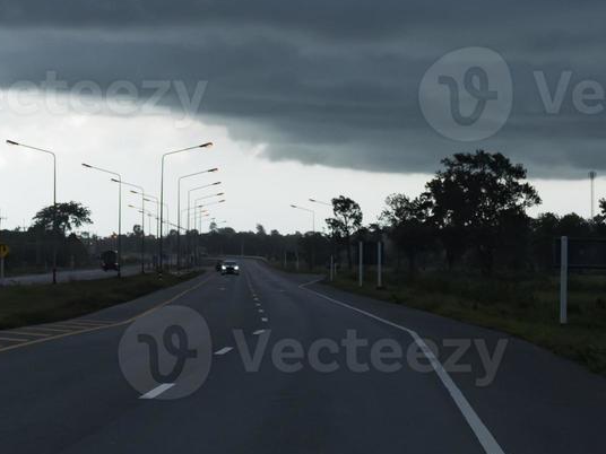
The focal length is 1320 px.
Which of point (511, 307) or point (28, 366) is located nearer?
point (28, 366)

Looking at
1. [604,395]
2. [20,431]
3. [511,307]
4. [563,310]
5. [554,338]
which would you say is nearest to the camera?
[20,431]

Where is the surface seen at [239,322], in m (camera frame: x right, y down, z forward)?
(-2.07, 3.04, 42.63)

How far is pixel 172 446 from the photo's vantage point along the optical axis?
1365 centimetres

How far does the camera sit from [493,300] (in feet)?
229

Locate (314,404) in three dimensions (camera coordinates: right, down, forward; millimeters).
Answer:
(149, 2384, 18032)

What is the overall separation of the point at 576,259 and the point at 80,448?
2775 centimetres

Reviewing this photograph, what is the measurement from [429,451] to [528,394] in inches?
275

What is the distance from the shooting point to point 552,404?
1899cm

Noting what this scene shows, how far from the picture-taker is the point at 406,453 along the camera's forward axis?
13.5m

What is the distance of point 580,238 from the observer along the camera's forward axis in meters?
38.8

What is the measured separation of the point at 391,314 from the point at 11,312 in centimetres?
1618

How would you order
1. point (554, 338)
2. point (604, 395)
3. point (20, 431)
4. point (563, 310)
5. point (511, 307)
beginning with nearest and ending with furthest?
point (20, 431) → point (604, 395) → point (554, 338) → point (563, 310) → point (511, 307)

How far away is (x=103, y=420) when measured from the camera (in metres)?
15.7

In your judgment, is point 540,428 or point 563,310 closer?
point 540,428

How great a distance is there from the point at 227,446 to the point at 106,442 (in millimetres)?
1263

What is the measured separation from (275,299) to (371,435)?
52015 mm

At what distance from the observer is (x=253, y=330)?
37.8 metres

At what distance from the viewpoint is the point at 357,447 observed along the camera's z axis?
13.9 meters

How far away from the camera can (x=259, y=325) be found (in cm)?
4062

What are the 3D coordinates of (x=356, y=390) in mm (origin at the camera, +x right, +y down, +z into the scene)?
(792, 2434, 20088)

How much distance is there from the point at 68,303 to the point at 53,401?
3592cm

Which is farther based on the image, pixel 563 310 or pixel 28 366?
pixel 563 310
